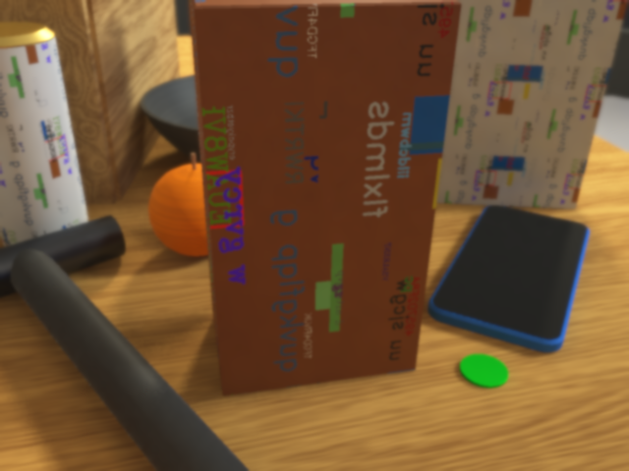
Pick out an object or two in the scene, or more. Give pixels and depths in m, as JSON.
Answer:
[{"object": "coin", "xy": [484, 371], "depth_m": 0.300}, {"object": "box", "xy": [319, 181], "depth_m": 0.241}]

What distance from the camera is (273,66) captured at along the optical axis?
0.216m

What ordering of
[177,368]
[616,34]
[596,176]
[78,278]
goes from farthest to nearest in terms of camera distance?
[596,176], [616,34], [78,278], [177,368]

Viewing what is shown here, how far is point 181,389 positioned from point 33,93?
0.184 m

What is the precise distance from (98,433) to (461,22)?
32.2 centimetres

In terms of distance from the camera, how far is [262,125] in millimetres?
225

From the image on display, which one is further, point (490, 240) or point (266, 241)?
point (490, 240)

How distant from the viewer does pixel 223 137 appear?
0.224 m

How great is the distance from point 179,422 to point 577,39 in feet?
1.119

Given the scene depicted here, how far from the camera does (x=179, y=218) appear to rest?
1.182ft

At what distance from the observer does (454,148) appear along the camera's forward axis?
0.443m

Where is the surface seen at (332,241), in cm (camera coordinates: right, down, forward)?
(0.8, 0.3, 25.6)

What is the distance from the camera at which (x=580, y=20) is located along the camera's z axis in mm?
396

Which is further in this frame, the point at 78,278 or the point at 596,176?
the point at 596,176

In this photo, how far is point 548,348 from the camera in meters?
0.312

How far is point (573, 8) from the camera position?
1.289 ft

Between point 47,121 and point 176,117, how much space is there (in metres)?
0.204

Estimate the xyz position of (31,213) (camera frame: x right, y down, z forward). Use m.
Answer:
(-0.169, -0.013, 0.370)
